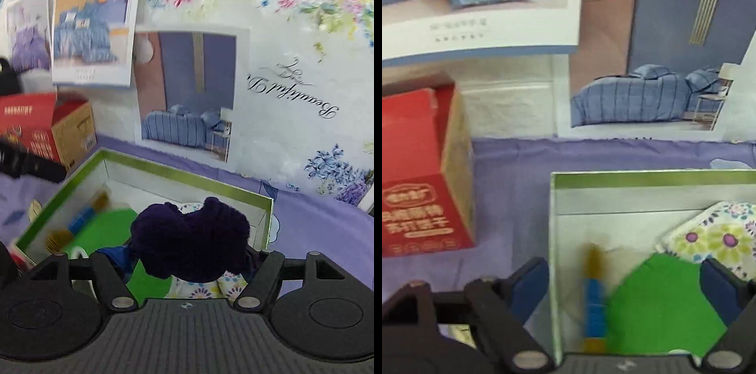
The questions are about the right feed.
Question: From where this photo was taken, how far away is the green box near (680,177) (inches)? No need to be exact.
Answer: 12 in

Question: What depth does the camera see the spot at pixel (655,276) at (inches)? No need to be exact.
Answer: 10 in

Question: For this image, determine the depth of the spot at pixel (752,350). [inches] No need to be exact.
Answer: 2 in

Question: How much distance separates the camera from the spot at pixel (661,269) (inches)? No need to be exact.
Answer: 10 in

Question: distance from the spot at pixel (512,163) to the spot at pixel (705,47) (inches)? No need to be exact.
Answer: 9 in

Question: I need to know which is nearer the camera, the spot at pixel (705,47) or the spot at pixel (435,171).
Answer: The spot at pixel (435,171)

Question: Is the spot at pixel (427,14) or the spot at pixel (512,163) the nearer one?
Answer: The spot at pixel (427,14)

